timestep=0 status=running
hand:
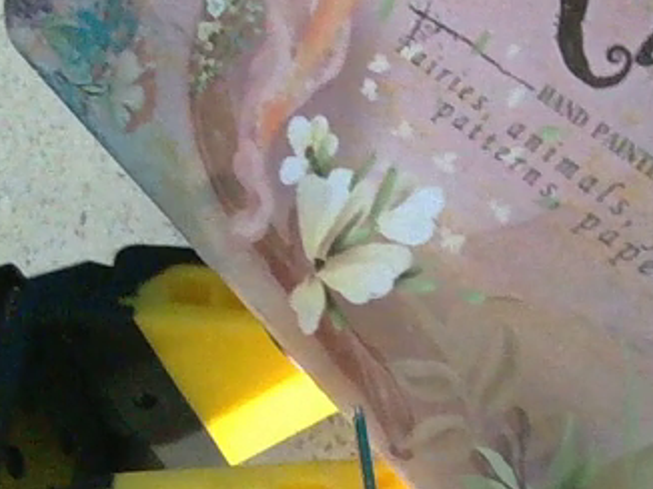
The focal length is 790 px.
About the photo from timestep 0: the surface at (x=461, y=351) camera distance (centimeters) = 11
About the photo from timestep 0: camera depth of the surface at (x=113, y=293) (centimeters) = 18
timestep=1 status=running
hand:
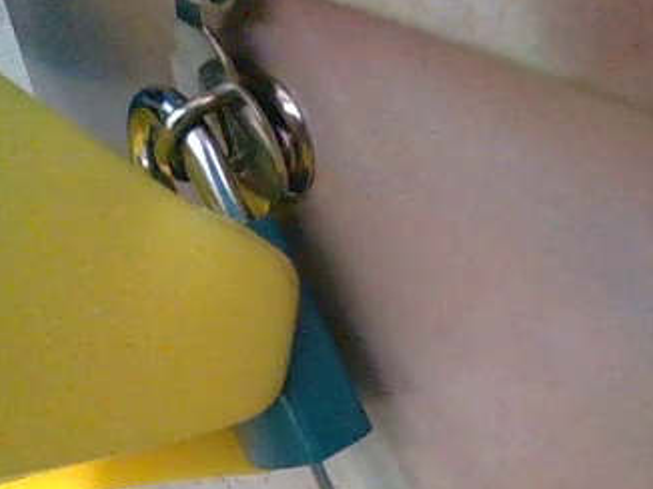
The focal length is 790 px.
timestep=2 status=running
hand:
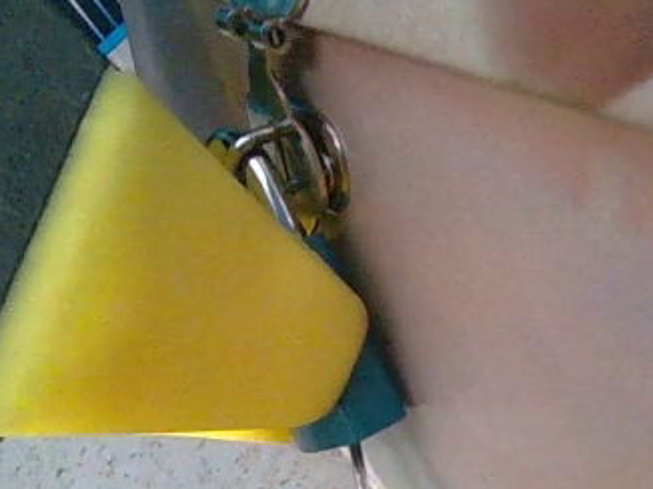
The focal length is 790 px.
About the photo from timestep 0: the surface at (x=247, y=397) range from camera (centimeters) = 19
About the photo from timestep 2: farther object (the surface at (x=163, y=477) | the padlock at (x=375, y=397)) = surface at (x=163, y=477)
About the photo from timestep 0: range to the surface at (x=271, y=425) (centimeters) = 20
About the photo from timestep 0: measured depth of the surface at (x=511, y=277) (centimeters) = 11
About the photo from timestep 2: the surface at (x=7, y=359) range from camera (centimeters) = 7
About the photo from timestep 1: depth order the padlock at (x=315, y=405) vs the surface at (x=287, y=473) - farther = surface at (x=287, y=473)
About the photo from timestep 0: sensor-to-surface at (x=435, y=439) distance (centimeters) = 12
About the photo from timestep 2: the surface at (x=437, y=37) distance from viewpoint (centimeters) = 6
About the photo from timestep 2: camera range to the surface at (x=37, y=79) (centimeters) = 7
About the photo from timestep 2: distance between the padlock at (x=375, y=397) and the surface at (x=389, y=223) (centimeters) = 2
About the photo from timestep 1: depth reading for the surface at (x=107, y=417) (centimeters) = 6
